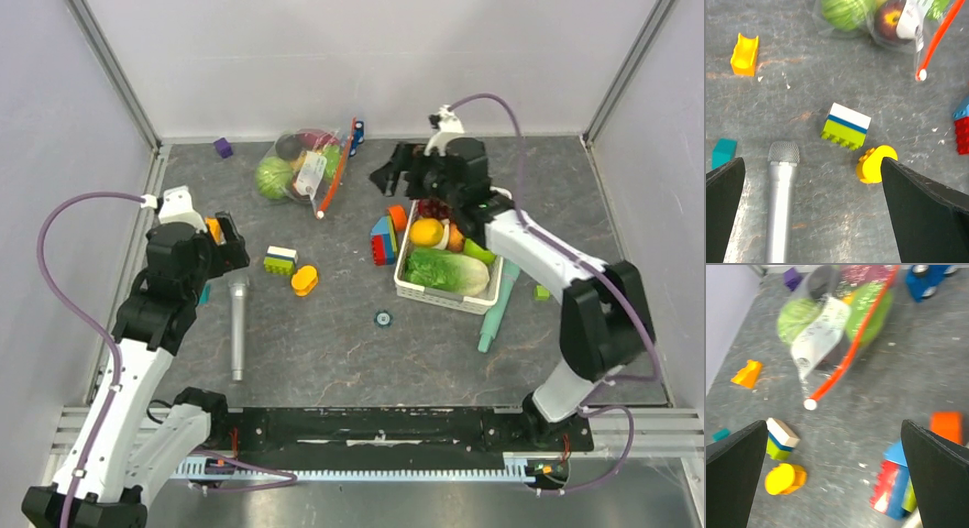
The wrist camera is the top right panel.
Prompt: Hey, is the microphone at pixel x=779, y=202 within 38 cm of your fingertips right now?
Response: Yes.

